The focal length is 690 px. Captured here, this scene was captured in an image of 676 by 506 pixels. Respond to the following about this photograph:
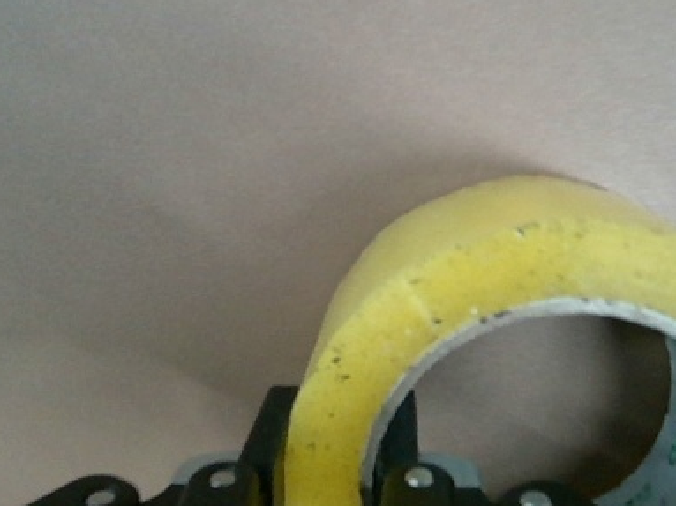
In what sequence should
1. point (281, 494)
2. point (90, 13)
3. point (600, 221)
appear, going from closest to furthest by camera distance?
point (600, 221), point (281, 494), point (90, 13)

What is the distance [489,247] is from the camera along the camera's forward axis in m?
0.114

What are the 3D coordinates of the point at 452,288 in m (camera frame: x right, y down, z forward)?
(0.020, 0.006, 0.117)

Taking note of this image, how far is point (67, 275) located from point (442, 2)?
11.8cm

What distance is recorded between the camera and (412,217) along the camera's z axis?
15.9 cm

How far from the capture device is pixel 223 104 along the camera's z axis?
166 millimetres

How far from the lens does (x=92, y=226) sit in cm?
17.9

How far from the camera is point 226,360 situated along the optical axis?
184 millimetres

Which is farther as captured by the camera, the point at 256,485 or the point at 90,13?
the point at 90,13

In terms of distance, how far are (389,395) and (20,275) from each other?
11.3cm

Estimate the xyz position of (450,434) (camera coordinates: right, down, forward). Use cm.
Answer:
(3.0, 4.7, 18.2)

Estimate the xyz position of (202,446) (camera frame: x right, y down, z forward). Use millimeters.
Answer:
(-36, 52, 192)

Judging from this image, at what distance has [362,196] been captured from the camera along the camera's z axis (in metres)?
0.168

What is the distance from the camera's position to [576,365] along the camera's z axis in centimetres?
17.3

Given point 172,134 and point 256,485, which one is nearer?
point 256,485

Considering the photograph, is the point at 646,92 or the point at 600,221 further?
the point at 646,92

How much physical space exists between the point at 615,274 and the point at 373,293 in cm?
4.1

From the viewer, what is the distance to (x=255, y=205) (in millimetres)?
172

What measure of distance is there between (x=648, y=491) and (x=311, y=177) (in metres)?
0.112

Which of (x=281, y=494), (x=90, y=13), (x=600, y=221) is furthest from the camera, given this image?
(x=90, y=13)

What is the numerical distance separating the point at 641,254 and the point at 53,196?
5.53 inches

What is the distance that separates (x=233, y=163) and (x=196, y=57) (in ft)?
0.088

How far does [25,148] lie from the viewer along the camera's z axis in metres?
0.175
